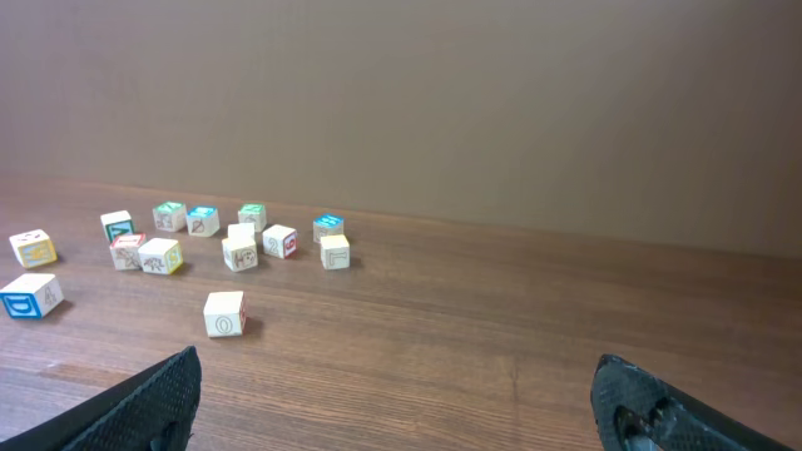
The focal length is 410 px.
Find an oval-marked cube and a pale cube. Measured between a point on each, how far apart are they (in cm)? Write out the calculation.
Oval-marked cube: pixel (31, 295), depth ≈ 37.0 cm
Pale cube: pixel (223, 308), depth ≈ 36.0 cm
Difference in the image plane ≈ 18.2 cm
Depth difference = 37.0 − 36.0 = 1.0 cm
Distance = √(difference in the image plane² + depth difference²) = √(18.2² + 1.0²) = 18.2 cm
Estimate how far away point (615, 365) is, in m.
0.086
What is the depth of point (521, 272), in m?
0.502
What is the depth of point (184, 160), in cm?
66.3
